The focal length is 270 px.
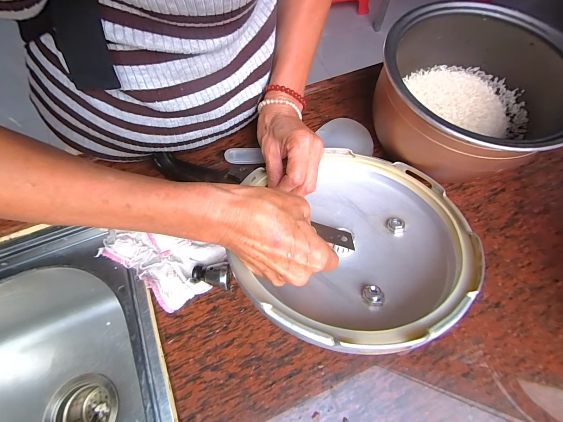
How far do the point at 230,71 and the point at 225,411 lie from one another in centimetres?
32.4

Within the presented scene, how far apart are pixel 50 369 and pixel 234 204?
50.9cm

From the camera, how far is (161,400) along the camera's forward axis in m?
0.252

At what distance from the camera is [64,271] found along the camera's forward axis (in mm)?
461

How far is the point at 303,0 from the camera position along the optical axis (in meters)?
0.279

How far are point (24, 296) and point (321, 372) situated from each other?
0.512m

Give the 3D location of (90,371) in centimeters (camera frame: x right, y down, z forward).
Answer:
(-31.3, 26.4, 43.9)

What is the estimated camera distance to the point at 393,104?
0.277m

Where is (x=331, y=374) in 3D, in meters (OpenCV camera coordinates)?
(0.047, 0.154, 0.252)

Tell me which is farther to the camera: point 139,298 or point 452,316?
point 139,298

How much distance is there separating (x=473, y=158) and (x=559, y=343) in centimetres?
20.0

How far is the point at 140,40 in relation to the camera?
20.7cm

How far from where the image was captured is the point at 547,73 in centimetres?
28.9

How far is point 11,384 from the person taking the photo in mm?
429

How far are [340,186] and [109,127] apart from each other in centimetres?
26.4

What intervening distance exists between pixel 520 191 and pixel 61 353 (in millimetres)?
722

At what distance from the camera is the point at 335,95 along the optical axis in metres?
0.393

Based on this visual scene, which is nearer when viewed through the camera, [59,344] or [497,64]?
[497,64]

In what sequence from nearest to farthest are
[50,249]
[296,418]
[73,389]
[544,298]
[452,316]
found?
[452,316]
[296,418]
[544,298]
[50,249]
[73,389]

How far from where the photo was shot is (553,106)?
27.7cm

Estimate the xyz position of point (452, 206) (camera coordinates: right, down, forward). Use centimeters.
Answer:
(16.7, -0.5, 26.1)

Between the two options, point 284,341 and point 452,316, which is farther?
point 284,341

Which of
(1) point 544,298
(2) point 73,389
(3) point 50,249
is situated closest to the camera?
(1) point 544,298
